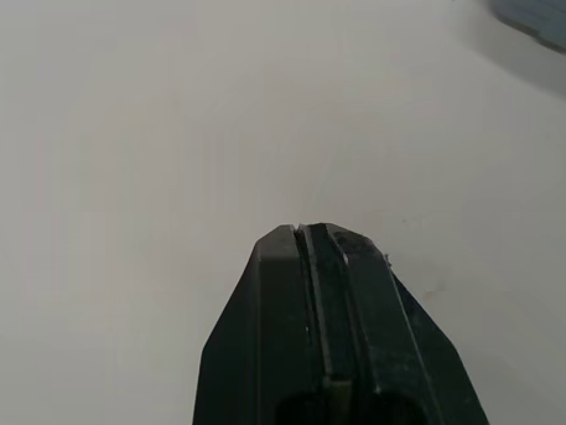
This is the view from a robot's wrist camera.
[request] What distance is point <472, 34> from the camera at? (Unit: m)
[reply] 0.189
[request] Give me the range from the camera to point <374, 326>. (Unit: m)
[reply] 0.063
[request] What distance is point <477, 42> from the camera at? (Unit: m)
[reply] 0.188
